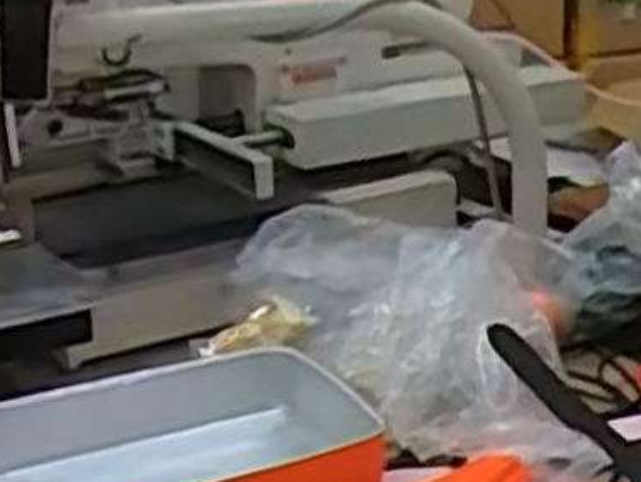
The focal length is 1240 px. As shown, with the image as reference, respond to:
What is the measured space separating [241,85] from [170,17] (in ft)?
1.082

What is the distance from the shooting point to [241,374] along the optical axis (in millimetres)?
922

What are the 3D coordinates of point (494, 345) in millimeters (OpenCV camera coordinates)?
(120, 72, 853)

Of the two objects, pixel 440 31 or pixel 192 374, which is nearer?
pixel 192 374

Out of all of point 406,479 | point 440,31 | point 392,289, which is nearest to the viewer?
point 406,479

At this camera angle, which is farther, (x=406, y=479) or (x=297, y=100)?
(x=297, y=100)

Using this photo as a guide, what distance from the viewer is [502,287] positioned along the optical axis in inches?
37.87

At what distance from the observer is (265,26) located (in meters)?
1.052

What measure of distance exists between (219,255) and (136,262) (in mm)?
76

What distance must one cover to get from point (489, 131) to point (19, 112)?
0.504 metres

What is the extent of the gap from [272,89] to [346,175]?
0.127 meters

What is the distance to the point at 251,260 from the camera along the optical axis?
1.096 meters

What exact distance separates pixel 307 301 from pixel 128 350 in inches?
6.77

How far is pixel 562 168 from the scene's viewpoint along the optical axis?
2.049 m

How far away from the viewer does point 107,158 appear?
4.405 feet

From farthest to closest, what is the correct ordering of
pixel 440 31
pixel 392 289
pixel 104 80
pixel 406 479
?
pixel 104 80 > pixel 440 31 > pixel 392 289 > pixel 406 479

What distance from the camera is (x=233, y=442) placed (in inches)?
35.77

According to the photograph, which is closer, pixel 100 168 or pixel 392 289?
pixel 392 289

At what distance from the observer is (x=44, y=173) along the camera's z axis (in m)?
1.303

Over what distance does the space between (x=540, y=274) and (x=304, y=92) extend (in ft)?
1.555

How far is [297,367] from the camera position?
0.924m

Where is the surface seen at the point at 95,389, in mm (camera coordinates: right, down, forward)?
(-163, 107, 891)

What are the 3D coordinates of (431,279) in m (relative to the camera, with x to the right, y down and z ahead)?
(0.085, 0.029, 0.950)
